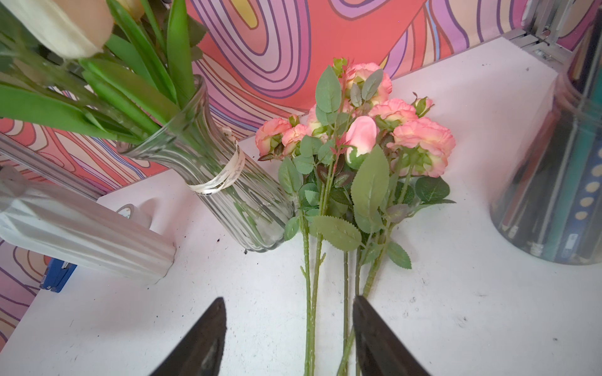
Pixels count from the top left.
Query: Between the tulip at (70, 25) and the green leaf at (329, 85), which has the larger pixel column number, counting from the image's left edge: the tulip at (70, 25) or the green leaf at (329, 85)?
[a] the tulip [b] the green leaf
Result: b
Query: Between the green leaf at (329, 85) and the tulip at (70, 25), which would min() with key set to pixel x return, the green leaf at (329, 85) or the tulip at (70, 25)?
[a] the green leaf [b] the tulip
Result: b
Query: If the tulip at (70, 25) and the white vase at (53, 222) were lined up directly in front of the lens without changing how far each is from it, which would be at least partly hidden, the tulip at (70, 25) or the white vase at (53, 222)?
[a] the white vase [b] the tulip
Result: a
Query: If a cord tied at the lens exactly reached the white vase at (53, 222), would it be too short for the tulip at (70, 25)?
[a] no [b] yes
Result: a
